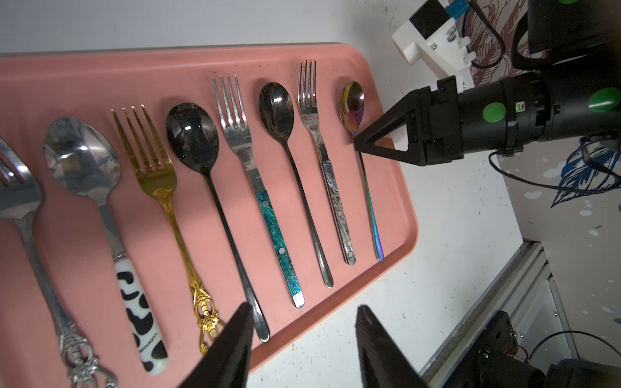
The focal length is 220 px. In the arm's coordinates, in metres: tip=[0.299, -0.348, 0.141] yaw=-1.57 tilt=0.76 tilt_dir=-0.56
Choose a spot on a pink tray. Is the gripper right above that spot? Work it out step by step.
Pink tray: pixel (101, 76)
Spot straight below the gripper: (246, 266)
Gap right in the picture ≈ -0.121 m
Gap up in the picture ≈ 0.147 m
Picture right, in the arm's axes = (cos(yaw), sin(yaw)) = (cos(-1.57), sin(-1.57)) = (0.001, -1.000)
Picture up, in the arm's axes = (-sin(yaw), cos(yaw)) = (1.000, 0.001)
Move = gap right × picture right + gap up × picture up = -0.121 × (0.001, -1.000) + 0.147 × (1.000, 0.001) = (0.147, 0.121) m
Target = tip + move = (0.299, -0.348) + (0.147, 0.121) = (0.446, -0.227) m
Length of the move = √(0.147² + 0.121²) = 0.190 m
Lined up (within 0.02 m)? 0.190 ≥ 0.02, so no
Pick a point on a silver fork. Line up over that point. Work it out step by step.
Silver fork: pixel (311, 101)
Spot straight below the gripper: (246, 266)
Gap right in the picture ≈ 0.068 m
Gap up in the picture ≈ 0.173 m
Picture right, in the arm's axes = (cos(yaw), sin(yaw)) = (cos(-1.57), sin(-1.57)) = (0.001, -1.000)
Picture up, in the arm's axes = (-sin(yaw), cos(yaw)) = (1.000, 0.001)
Move = gap right × picture right + gap up × picture up = 0.068 × (0.001, -1.000) + 0.173 × (1.000, 0.001) = (0.173, -0.068) m
Target = tip + move = (0.299, -0.348) + (0.173, -0.068) = (0.472, -0.416) m
Length of the move = √(0.173² + (-0.068)²) = 0.186 m
Already lined up (within 0.02 m)? 0.186 ≥ 0.02, so no
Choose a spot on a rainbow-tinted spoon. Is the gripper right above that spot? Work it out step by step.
Rainbow-tinted spoon: pixel (351, 101)
Spot straight below the gripper: (246, 266)
Gap right in the picture ≈ 0.117 m
Gap up in the picture ≈ 0.178 m
Picture right, in the arm's axes = (cos(yaw), sin(yaw)) = (cos(-1.57), sin(-1.57)) = (0.001, -1.000)
Picture up, in the arm's axes = (-sin(yaw), cos(yaw)) = (1.000, 0.001)
Move = gap right × picture right + gap up × picture up = 0.117 × (0.001, -1.000) + 0.178 × (1.000, 0.001) = (0.178, -0.117) m
Target = tip + move = (0.299, -0.348) + (0.178, -0.117) = (0.477, -0.465) m
Length of the move = √(0.178² + (-0.117)²) = 0.213 m
Lined up (within 0.02 m)? 0.213 ≥ 0.02, so no
